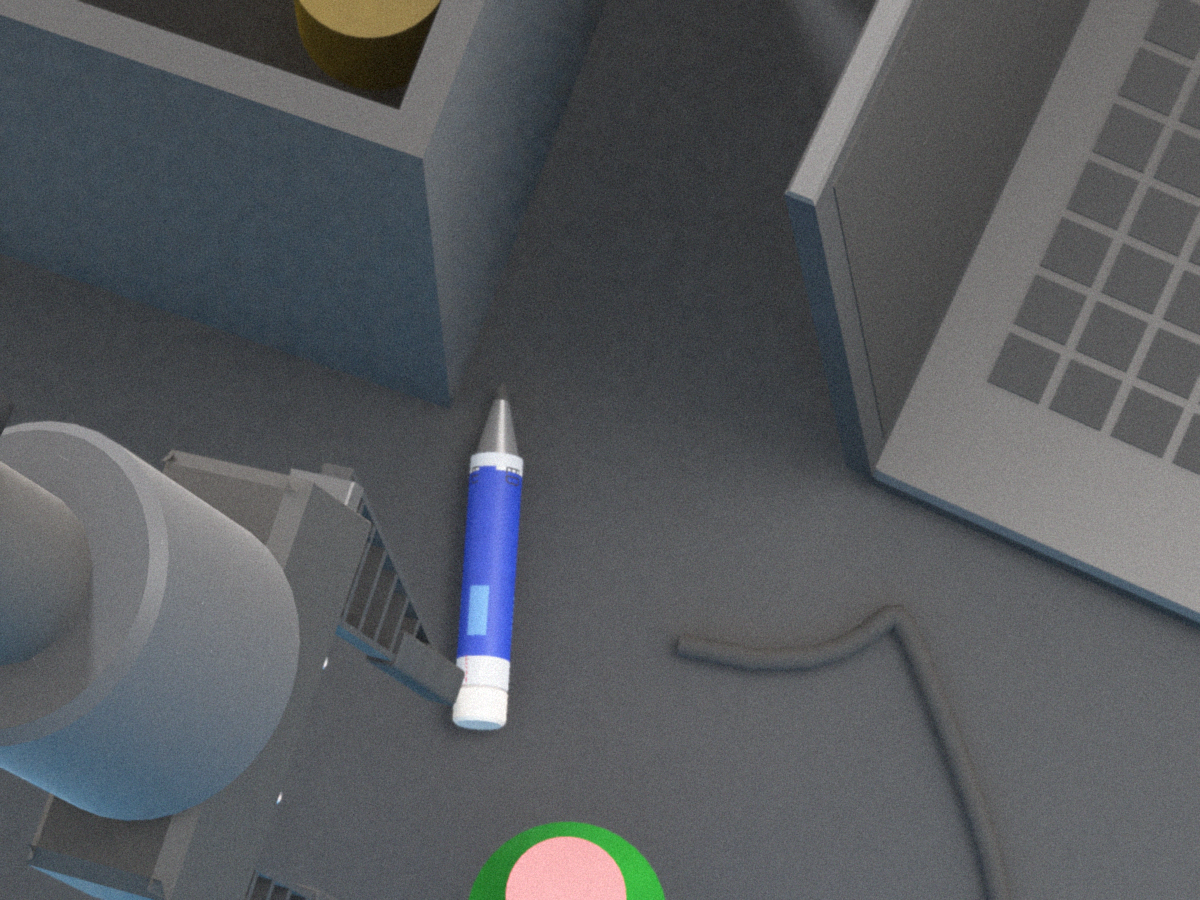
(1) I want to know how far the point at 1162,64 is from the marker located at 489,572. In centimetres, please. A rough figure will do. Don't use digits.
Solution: Twenty-five centimetres
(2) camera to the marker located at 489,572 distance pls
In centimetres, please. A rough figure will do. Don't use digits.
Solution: One hundred twenty-six centimetres
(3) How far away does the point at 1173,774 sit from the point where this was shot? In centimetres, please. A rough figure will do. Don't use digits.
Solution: One hundred twenty-six centimetres
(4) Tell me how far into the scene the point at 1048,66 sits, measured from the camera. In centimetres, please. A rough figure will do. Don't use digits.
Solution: One hundred twenty-nine centimetres
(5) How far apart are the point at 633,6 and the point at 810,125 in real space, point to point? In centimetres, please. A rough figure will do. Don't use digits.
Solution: Six centimetres
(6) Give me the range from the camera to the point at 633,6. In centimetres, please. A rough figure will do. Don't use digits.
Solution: One hundred thirty-two centimetres
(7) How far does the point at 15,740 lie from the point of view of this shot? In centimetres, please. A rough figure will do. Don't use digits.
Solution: Ninety-seven centimetres
